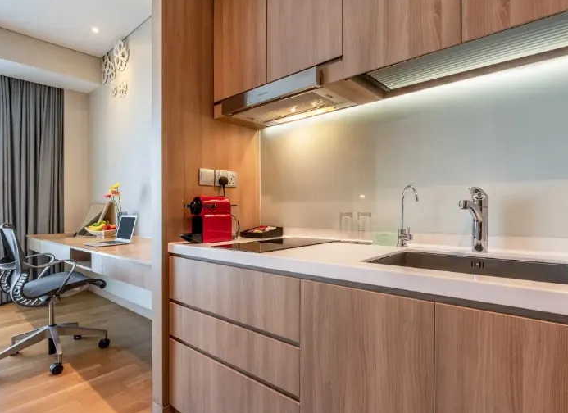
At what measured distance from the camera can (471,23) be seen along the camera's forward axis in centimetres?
98

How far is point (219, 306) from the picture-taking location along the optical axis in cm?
131

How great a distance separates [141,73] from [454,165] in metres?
2.92

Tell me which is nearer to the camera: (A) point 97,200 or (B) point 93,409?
(B) point 93,409

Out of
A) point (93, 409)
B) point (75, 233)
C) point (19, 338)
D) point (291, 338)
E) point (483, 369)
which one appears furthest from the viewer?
point (75, 233)

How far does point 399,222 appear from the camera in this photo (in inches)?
60.2

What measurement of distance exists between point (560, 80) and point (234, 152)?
1.50m

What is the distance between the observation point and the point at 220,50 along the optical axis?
1.73 m

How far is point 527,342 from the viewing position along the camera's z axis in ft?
2.22

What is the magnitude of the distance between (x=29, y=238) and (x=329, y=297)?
3755mm

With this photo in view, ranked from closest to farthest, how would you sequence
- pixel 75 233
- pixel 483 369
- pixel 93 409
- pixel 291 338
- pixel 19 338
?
1. pixel 483 369
2. pixel 291 338
3. pixel 93 409
4. pixel 19 338
5. pixel 75 233

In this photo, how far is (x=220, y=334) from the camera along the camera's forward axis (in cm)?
130

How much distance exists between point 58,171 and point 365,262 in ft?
13.7

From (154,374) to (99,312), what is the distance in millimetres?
2060

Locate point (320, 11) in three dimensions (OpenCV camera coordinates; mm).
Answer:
(148, -804, 1326)

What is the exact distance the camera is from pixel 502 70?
127 cm

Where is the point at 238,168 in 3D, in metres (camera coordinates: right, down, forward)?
(-0.28, -0.23, 1.94)

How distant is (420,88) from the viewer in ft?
4.81

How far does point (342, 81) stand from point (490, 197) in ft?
2.47

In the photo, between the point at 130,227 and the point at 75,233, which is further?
the point at 75,233

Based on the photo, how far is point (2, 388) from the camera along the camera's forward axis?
1856mm

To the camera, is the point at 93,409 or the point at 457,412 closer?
the point at 457,412

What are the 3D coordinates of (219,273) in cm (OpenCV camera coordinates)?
(-27, 27, 131)
